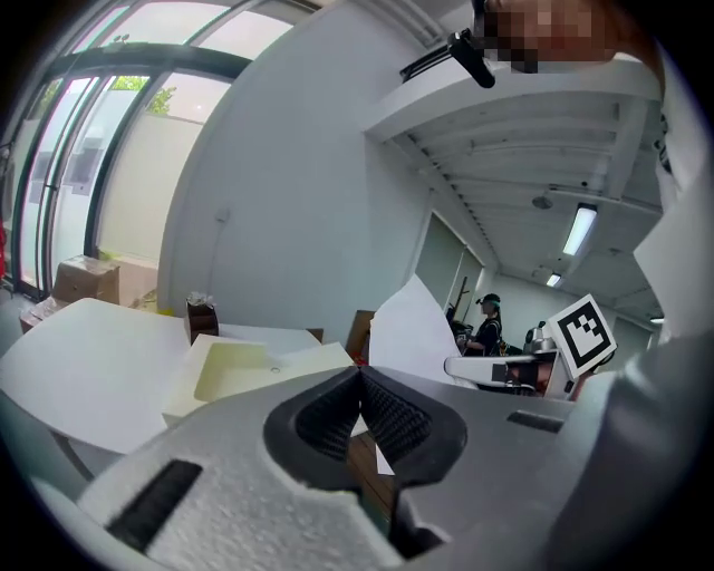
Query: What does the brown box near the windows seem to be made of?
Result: Cardboard
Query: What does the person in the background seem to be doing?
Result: Standing, possibly operating equipment
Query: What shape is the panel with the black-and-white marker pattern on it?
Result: It is a flat square, tilted at an angle.
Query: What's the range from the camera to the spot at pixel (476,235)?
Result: 2793 mm.
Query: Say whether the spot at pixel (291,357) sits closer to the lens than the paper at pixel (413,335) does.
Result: Nope.
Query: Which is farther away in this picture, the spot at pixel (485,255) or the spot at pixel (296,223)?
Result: The spot at pixel (485,255).
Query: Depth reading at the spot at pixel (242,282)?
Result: 1069 mm.
